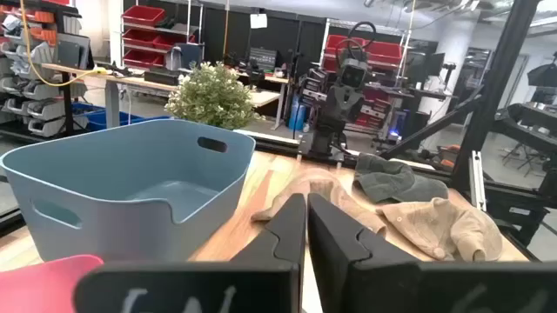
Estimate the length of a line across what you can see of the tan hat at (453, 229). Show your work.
Real span ≈ 16.2 cm
Opposite edges: (395, 226), (498, 232)
Apparent span = sqrt((498 - 395)^2 + (232 - 226)^2) = 103 px
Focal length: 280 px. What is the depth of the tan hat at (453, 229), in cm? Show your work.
Distance from the camera = focal length * real span / apparent span = 280 * 16.2 / 103 = 44.0 cm
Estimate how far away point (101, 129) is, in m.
2.821
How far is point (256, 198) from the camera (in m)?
0.517
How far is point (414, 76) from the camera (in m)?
3.841
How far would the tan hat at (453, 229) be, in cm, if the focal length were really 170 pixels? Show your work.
Distance from the camera = focal length * real span / apparent span = 170 * 16.2 / 103 = 26.7 cm
